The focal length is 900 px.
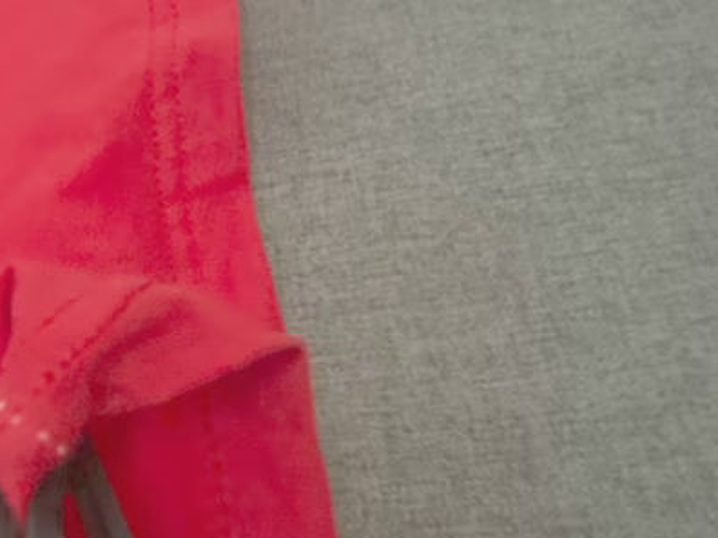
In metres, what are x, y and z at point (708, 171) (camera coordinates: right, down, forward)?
(0.056, -0.015, 0.179)

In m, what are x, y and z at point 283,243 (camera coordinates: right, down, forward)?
(-0.014, -0.005, 0.173)

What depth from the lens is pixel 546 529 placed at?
13.9 centimetres

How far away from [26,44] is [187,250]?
78 millimetres

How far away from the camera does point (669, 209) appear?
17.4 centimetres

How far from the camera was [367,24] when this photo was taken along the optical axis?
0.212 metres

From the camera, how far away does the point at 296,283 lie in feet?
0.548

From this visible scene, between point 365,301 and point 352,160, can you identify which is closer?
point 365,301

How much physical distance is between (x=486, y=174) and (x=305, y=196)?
32 millimetres

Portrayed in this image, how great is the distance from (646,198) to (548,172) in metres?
0.016

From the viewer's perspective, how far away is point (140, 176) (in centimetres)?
17.6

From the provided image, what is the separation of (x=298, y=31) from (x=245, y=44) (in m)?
0.012

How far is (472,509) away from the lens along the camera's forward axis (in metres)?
0.140

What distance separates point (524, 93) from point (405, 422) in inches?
2.96

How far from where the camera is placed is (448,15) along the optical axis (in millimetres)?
211

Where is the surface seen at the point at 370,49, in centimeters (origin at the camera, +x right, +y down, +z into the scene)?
(0.1, -4.5, 20.6)

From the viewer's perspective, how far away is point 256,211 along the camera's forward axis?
17.8 cm

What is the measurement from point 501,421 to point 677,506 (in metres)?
0.026

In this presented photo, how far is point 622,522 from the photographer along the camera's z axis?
140 mm
